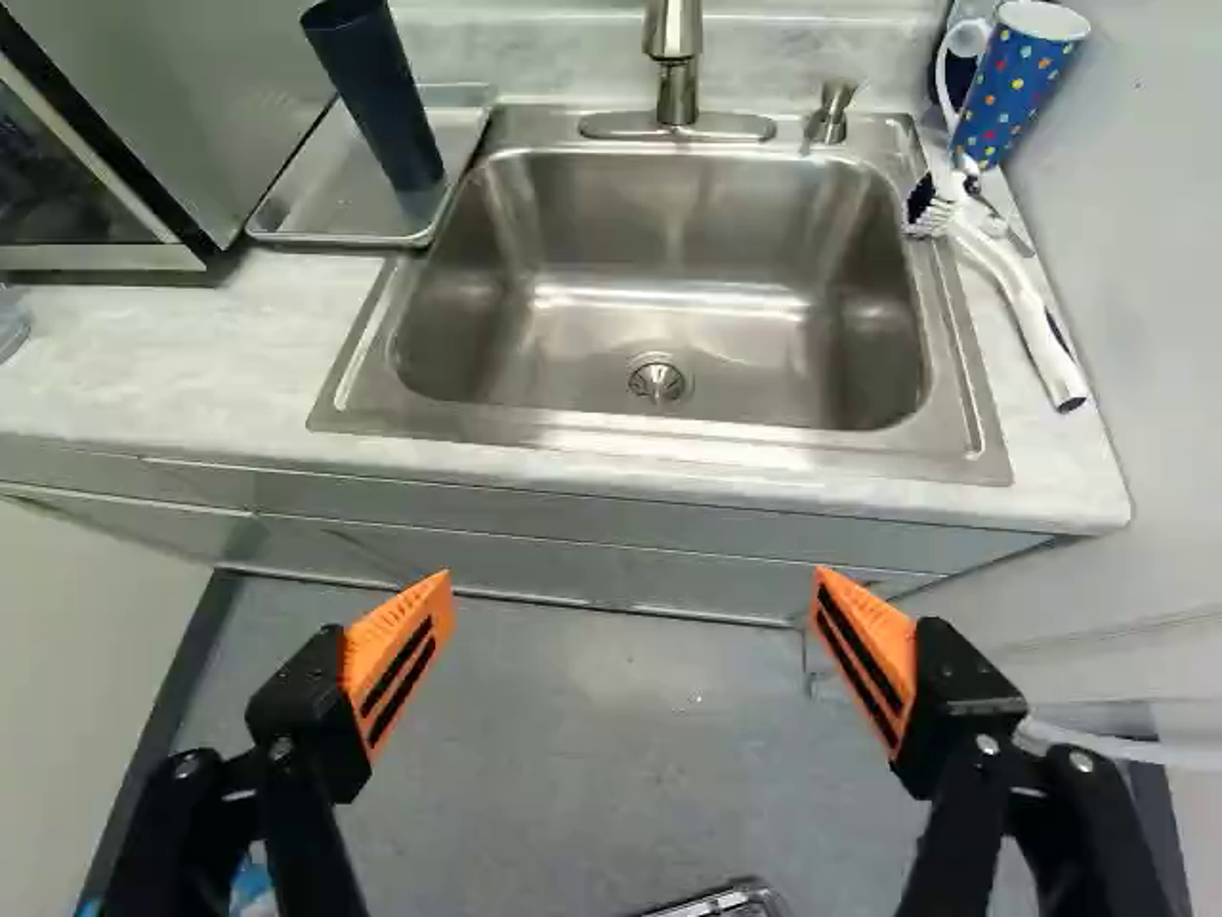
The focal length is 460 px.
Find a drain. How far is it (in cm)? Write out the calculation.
Location: (655, 381)
Edges: (635, 369), (685, 393)
Apparent size = √((685 - 635)² + (393 - 369)²) = 55 px
Actual size ≈ 8.7 cm
Depth = focal length · actual size / apparent size = 460 · 8.7 / 55 = 72.8 cm
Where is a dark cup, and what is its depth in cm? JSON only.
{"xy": [354, 37], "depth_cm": 42.5}
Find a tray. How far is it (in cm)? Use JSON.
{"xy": [333, 199], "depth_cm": 57.3}
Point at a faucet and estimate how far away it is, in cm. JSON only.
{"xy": [673, 39], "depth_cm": 35.8}
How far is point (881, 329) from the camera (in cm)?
52.5
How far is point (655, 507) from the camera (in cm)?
43.1
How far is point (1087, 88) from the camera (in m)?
0.43
